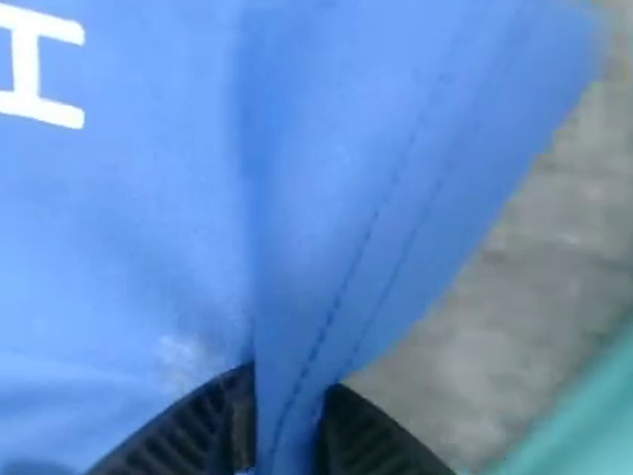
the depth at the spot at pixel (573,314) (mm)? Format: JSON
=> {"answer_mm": 139}
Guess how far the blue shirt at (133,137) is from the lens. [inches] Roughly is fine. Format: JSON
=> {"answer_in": 5}
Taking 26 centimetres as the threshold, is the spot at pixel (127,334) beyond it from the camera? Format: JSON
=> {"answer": false}
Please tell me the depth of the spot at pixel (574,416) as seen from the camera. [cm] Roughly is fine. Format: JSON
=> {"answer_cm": 14}
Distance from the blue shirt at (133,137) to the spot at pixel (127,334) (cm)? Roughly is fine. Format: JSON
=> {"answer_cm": 4}
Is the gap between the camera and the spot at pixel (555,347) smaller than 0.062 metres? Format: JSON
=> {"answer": false}
